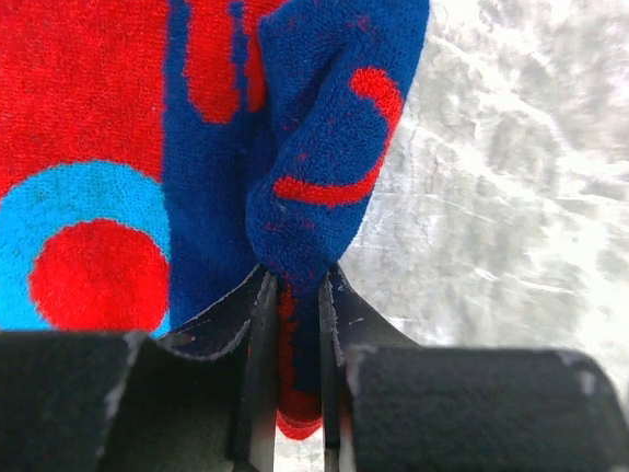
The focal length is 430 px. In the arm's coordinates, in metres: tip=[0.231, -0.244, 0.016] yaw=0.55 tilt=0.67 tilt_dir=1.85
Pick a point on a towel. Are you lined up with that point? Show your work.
Towel: pixel (82, 89)
Going straight down, the gripper lands at: (304, 262)
Offset right in the image ≈ -0.065 m
Offset up in the image ≈ 0.056 m
Image right, in the arm's axes = (cos(yaw), sin(yaw)) = (cos(0.55), sin(0.55)) = (0.853, 0.523)
Image up, in the arm's axes = (-sin(yaw), cos(yaw)) = (-0.523, 0.853)
Move = offset right × image right + offset up × image up = -0.065 × (0.853, 0.523) + 0.056 × (-0.523, 0.853) = (-0.085, 0.014) m
New position = tip + move = (0.231, -0.244) + (-0.085, 0.014) = (0.146, -0.230) m
Length of the move = √((-0.085)² + 0.014²) = 0.086 m
Lined up (within 0.02 m)? 0.086 ≥ 0.02, so no
